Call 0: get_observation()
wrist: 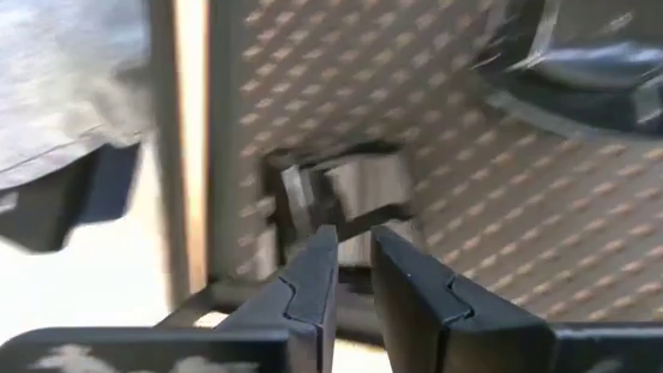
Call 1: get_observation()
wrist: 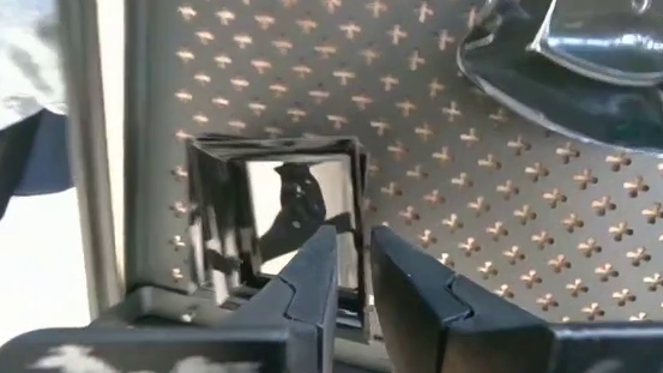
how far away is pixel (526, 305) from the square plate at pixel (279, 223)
About 99 mm.
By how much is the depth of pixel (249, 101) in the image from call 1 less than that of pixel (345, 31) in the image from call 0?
24 mm.
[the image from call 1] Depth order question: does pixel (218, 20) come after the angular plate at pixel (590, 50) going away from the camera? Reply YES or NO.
YES.
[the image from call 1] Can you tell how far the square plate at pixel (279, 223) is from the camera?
About 149 mm.
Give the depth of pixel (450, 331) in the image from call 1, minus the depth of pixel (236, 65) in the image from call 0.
-129 mm.
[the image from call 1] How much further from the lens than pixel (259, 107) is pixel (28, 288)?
About 438 mm.
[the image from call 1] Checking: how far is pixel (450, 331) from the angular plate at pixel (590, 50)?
About 101 mm.
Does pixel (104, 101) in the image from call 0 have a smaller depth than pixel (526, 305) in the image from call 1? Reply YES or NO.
NO.
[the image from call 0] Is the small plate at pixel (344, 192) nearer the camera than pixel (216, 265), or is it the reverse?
The small plate at pixel (344, 192).
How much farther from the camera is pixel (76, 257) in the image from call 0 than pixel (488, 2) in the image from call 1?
513 mm.
